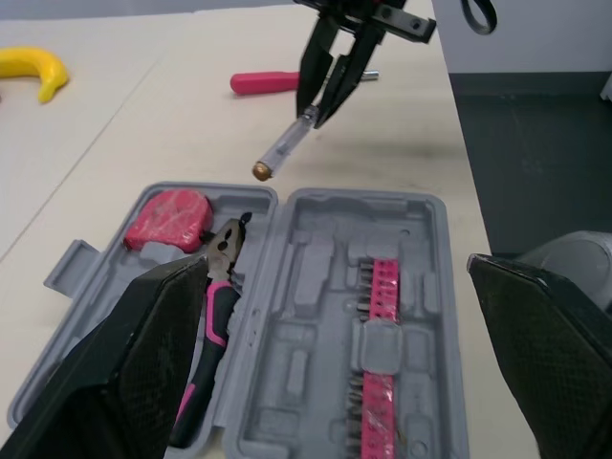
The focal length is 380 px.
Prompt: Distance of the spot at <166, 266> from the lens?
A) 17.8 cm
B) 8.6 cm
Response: B

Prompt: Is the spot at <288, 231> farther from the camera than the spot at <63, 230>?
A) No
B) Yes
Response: A

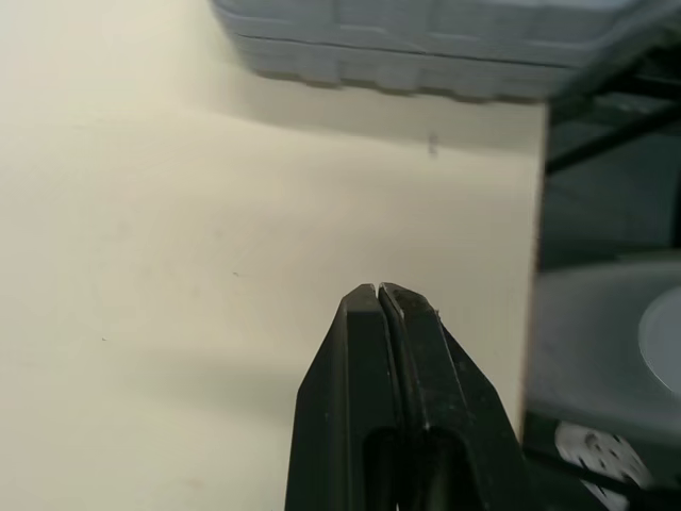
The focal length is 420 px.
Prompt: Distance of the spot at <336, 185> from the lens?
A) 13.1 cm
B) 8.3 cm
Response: A

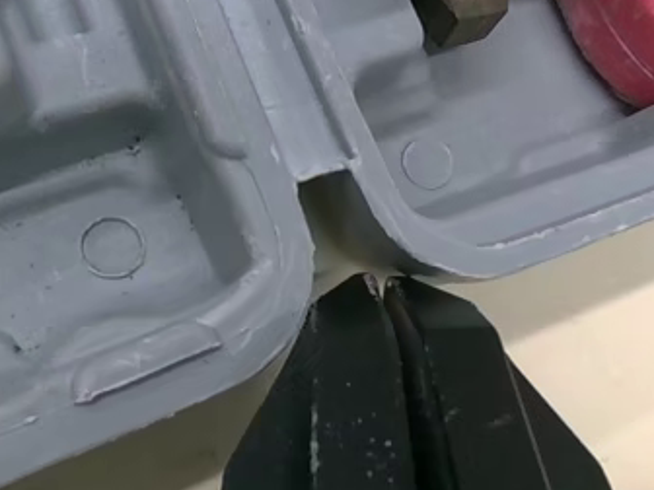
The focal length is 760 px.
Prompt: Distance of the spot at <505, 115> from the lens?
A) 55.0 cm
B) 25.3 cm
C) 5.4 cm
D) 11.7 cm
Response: D

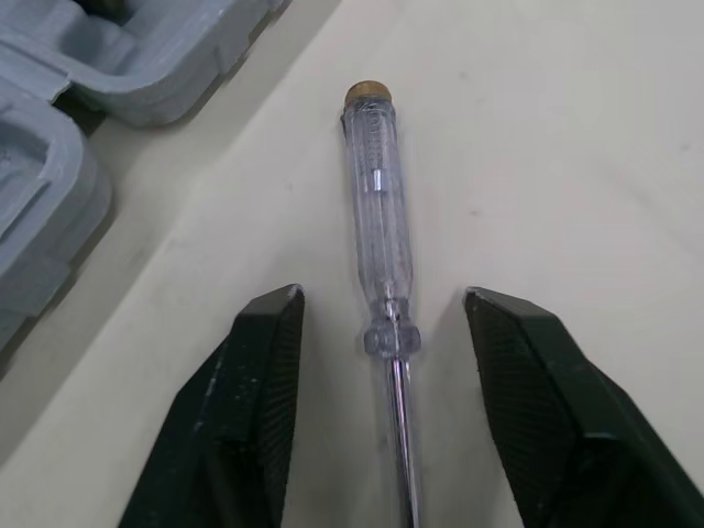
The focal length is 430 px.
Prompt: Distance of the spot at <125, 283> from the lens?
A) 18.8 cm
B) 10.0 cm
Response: B

